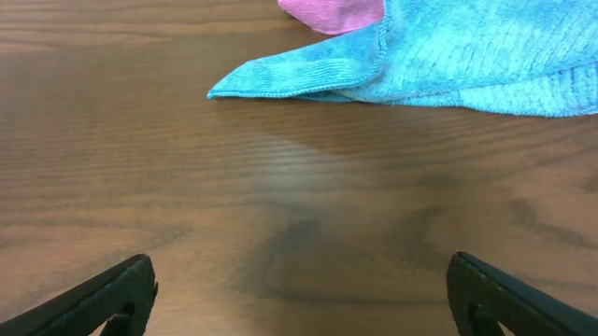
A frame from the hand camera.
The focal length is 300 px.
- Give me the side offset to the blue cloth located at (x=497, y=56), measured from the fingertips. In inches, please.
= 5.9 right
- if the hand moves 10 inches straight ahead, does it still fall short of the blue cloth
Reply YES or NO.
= NO.
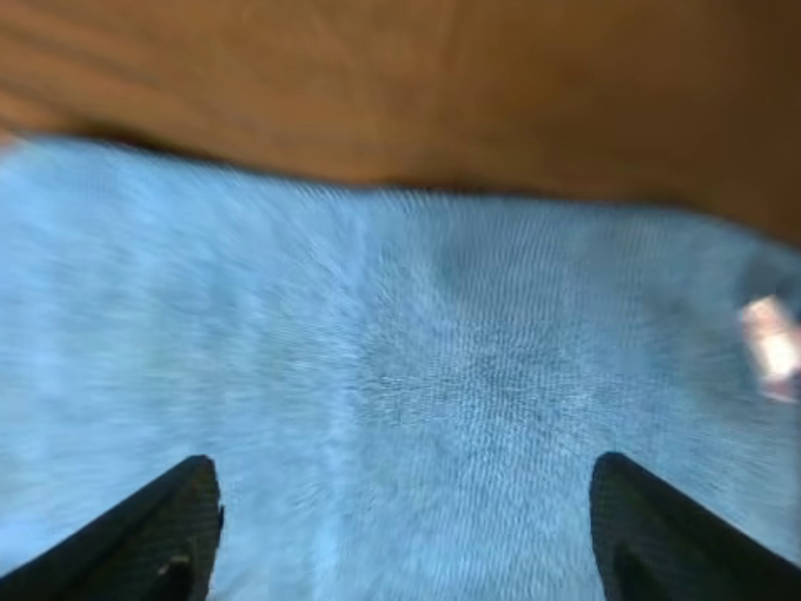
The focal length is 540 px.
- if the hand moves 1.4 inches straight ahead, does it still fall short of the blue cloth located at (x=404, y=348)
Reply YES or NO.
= YES.
